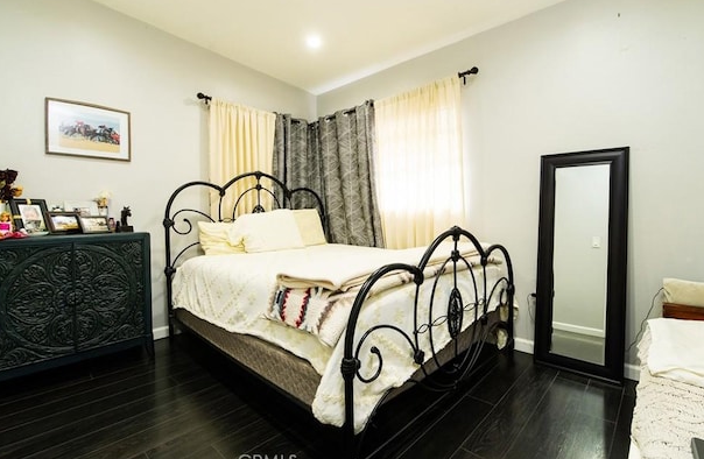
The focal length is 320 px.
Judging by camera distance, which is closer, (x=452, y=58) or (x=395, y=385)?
(x=395, y=385)

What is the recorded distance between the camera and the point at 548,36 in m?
2.35

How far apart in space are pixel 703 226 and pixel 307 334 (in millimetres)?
2329

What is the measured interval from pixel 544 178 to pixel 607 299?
91 cm

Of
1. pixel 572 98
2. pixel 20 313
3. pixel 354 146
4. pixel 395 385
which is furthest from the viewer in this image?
pixel 354 146

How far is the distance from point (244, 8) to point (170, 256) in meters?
2.08

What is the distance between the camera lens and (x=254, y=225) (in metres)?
2.91

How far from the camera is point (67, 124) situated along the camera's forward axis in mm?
2352

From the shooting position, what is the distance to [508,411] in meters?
1.73

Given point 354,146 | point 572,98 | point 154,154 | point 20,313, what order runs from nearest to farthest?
point 20,313 < point 572,98 < point 154,154 < point 354,146

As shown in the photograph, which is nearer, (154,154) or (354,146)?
(154,154)

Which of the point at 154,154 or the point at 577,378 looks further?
the point at 154,154

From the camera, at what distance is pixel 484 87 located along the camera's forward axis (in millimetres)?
2645

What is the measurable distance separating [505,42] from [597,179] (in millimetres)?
1304

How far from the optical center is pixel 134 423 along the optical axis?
1681 millimetres

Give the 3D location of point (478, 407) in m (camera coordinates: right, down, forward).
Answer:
(0.70, 0.98, 1.78)

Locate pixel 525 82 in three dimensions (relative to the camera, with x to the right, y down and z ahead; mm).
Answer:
(1335, -1136, 2447)

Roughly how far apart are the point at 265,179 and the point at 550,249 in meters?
2.71

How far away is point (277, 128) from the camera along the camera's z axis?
139 inches

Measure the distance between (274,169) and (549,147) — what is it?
2.60m

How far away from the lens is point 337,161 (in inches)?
143

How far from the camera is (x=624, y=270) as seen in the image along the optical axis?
2.01m

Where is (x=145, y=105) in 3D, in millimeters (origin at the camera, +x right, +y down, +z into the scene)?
(-1705, -1027, 2710)
